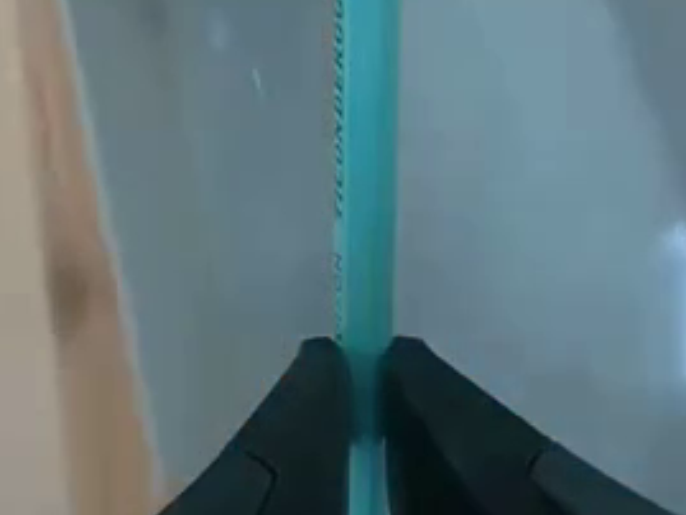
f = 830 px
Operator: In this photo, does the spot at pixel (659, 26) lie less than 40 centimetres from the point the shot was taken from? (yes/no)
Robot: Yes.
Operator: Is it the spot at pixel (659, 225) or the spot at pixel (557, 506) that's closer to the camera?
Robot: The spot at pixel (557, 506).
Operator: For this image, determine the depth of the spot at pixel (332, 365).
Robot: 9.7 centimetres.
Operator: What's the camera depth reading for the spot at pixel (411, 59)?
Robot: 21.5 centimetres.
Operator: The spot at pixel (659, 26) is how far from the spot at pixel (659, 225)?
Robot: 4.9 centimetres.
